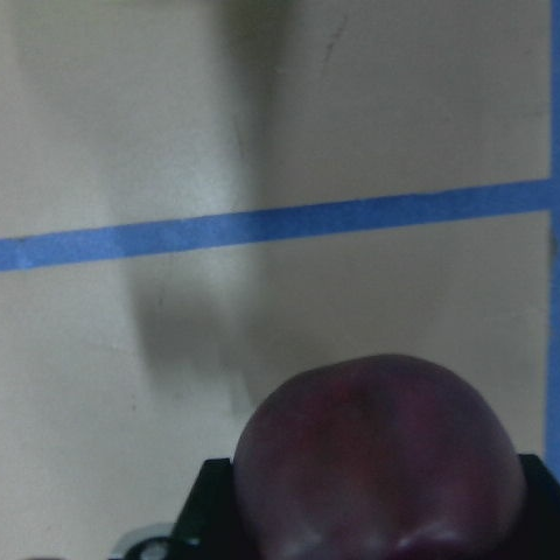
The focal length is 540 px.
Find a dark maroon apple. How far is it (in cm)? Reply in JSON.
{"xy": [376, 457], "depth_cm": 12.6}
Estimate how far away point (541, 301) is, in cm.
18.4
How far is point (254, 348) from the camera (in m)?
0.180
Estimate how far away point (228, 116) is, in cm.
15.9
